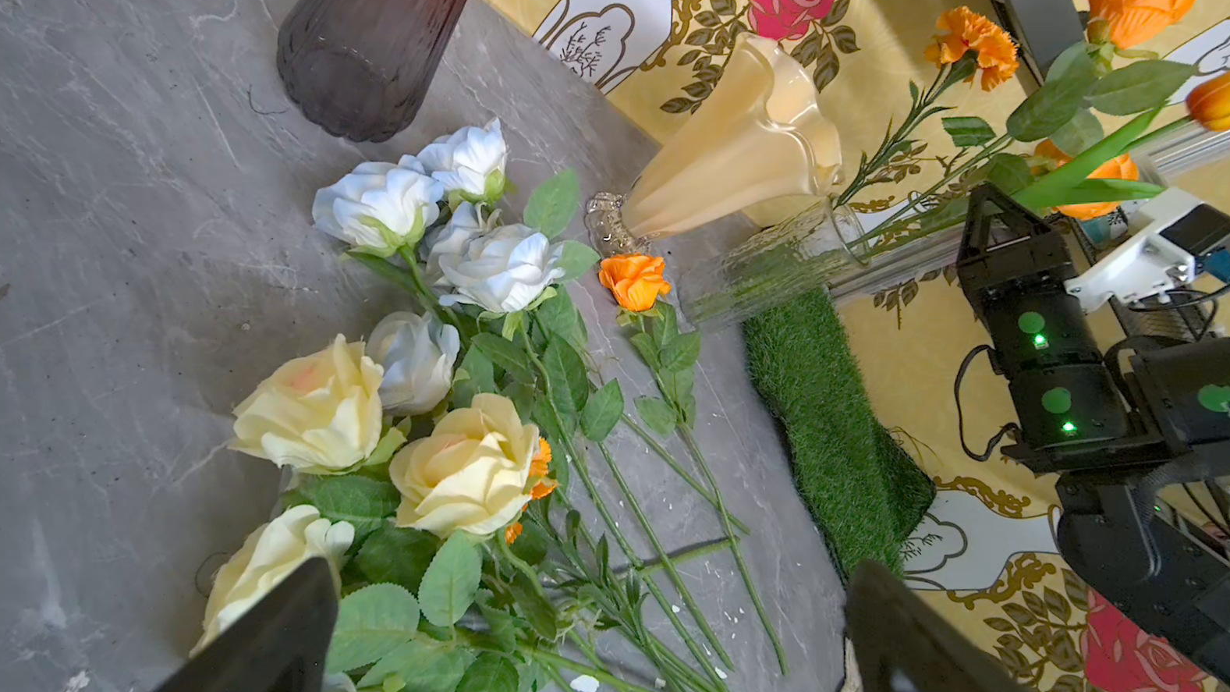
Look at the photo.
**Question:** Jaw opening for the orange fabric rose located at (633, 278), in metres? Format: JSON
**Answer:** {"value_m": 0.058}

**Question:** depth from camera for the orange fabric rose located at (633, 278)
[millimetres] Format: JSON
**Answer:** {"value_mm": 532}

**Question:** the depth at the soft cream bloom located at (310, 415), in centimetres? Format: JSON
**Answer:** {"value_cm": 24.0}

